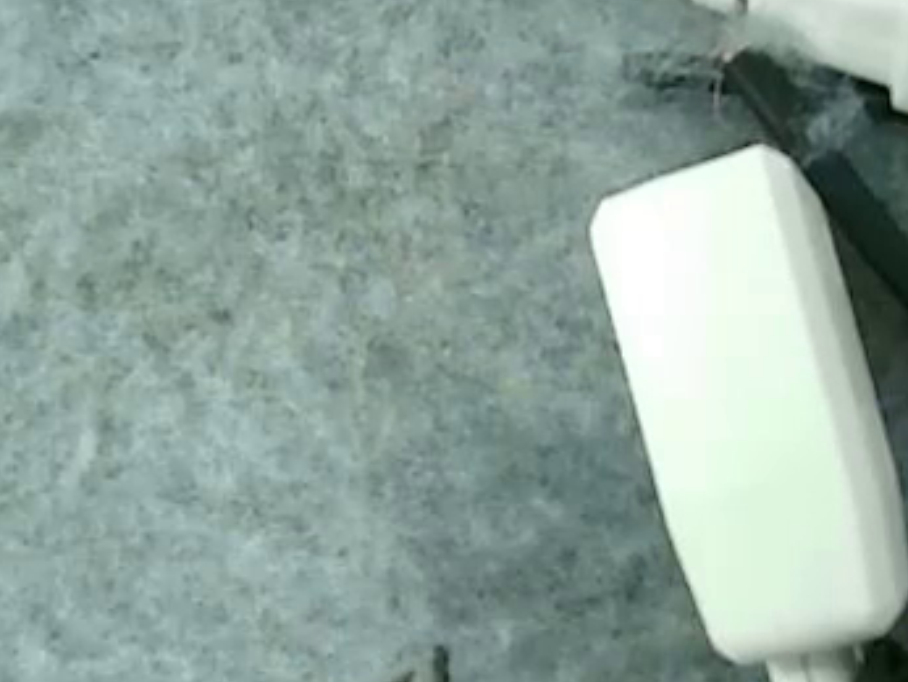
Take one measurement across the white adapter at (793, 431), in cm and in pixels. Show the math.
True size ≈ 2.4 cm
Endpoints: (652, 471), (879, 408)
Size in the image = √((879 - 652)² + (471 - 408)²) = 236 px
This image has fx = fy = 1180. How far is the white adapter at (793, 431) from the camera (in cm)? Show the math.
Depth = focal length · true size / size in the image = 1180 · 2.4 / 236 = 12.0 cm
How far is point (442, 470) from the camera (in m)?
0.146
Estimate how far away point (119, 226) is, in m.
0.150
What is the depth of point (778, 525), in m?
0.114
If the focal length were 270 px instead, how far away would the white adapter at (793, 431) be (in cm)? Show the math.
Depth = focal length · true size / size in the image = 270 · 2.4 / 236 = 2.7 cm
